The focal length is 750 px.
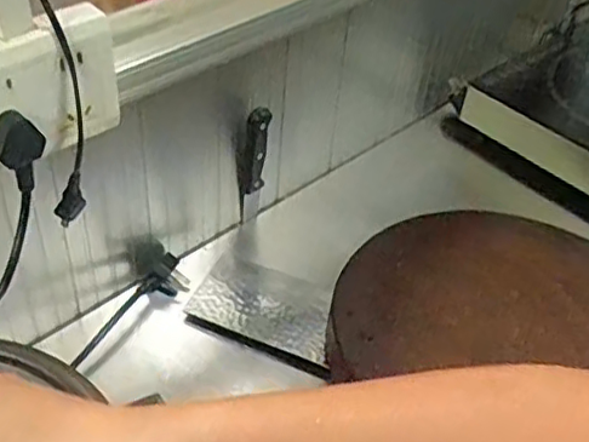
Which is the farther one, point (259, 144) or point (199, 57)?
point (259, 144)

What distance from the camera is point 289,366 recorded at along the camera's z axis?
2.296ft

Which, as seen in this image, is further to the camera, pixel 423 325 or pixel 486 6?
pixel 486 6

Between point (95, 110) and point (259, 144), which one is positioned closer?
point (95, 110)

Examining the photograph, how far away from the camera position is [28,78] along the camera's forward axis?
1.539 feet

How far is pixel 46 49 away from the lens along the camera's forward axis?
46.7 cm

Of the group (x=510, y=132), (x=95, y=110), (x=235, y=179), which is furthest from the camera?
(x=510, y=132)

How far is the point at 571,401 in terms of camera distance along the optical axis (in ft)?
1.049

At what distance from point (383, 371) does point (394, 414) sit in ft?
1.104

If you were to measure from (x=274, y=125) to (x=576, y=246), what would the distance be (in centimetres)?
33.7

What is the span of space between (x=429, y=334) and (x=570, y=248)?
0.630 feet

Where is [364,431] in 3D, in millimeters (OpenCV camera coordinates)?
(29, 87, 309)

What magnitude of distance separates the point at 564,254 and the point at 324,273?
0.261 m

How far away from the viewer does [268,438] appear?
294mm

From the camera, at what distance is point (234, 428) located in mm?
290

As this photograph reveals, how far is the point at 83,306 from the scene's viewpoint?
728 mm

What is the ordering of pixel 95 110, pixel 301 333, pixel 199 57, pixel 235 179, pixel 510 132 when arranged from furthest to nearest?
1. pixel 510 132
2. pixel 235 179
3. pixel 301 333
4. pixel 199 57
5. pixel 95 110

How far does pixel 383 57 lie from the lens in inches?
38.28

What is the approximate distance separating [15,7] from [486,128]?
25.59 inches

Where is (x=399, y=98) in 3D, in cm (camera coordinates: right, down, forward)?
(14.2, -16.6, 101.7)

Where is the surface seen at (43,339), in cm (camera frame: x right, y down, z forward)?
(-23.8, 11.2, 70.8)

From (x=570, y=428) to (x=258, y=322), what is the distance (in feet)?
1.456

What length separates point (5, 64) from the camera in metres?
0.453
